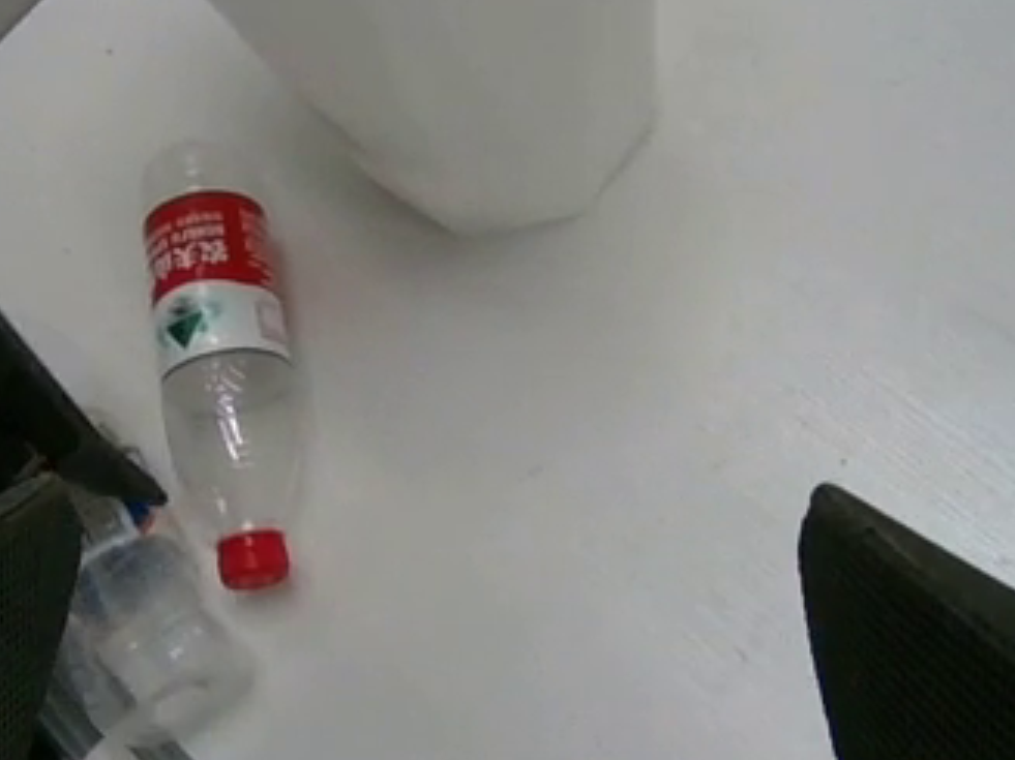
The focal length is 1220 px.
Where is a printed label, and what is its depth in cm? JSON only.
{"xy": [212, 268], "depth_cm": 58.2}
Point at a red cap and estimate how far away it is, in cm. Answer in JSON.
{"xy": [252, 556], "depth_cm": 54.2}
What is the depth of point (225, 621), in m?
0.58
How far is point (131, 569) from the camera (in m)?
0.55
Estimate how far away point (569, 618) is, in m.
0.54
